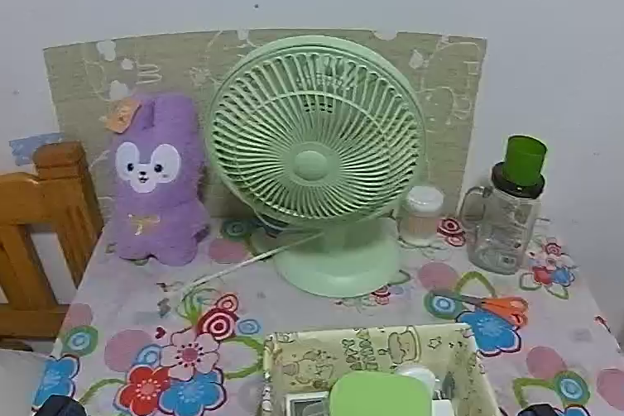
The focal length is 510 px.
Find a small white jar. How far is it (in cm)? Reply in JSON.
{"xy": [420, 212], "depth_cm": 67.9}
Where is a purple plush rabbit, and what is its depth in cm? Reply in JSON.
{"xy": [158, 216], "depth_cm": 64.2}
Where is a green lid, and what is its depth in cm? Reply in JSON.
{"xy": [370, 406], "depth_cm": 43.3}
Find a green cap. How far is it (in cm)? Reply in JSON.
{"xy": [526, 152], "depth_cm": 55.5}
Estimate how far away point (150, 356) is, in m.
0.563
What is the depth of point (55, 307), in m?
0.857
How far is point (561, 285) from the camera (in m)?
0.644
